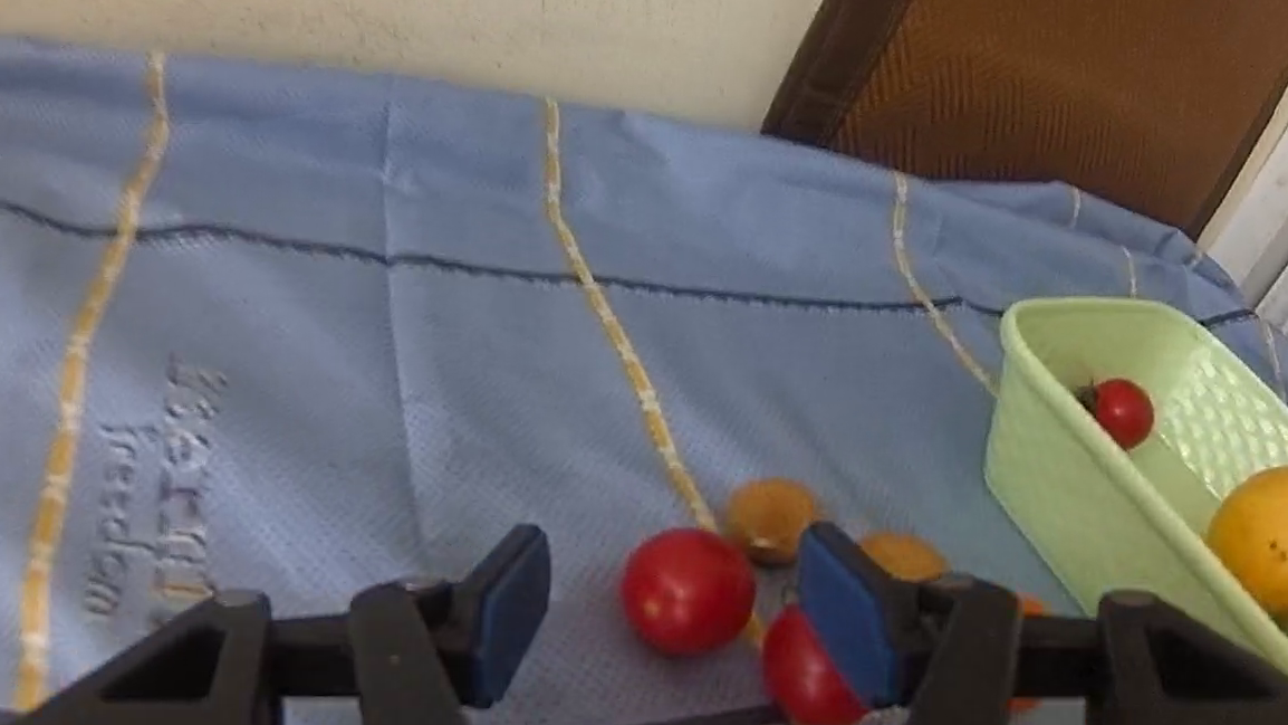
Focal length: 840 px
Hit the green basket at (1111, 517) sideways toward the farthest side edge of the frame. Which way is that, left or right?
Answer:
Left
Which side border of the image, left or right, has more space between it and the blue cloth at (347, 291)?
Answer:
Right
